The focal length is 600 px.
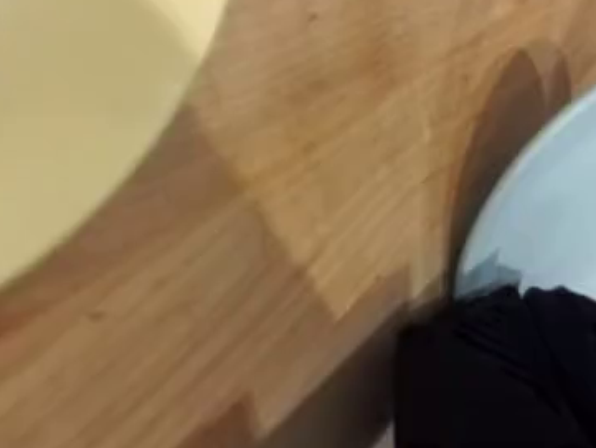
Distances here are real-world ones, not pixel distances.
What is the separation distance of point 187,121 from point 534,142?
0.361 ft

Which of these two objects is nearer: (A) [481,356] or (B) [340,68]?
(B) [340,68]

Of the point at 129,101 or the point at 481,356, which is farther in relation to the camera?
the point at 481,356

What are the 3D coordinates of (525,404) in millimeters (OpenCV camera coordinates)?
(53, 42, 132)

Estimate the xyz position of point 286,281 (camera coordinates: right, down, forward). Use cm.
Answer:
(-0.2, 1.1, 11.7)

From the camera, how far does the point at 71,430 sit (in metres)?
0.088

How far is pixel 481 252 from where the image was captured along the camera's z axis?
0.580ft

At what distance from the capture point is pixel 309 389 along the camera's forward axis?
133mm

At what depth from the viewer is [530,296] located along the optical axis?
16.6cm

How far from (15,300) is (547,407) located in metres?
0.111

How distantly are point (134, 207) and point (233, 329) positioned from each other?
0.032 metres

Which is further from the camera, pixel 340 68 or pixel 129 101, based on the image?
pixel 340 68

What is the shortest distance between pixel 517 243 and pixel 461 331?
0.040 m

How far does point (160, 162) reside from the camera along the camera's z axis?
0.089 metres

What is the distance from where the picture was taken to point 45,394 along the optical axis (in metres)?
0.083

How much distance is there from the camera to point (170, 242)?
0.307 ft

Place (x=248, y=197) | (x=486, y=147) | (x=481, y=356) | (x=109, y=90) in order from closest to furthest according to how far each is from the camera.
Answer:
1. (x=109, y=90)
2. (x=248, y=197)
3. (x=481, y=356)
4. (x=486, y=147)

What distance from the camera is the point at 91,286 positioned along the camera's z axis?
0.085 m

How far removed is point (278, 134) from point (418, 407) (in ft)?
0.239

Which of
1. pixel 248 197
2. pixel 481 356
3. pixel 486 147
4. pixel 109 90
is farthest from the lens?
pixel 486 147

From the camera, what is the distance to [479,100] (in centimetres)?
16.6

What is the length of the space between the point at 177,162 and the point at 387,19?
5.7 cm

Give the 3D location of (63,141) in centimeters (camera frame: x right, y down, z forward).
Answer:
(-2.5, -0.9, 6.9)
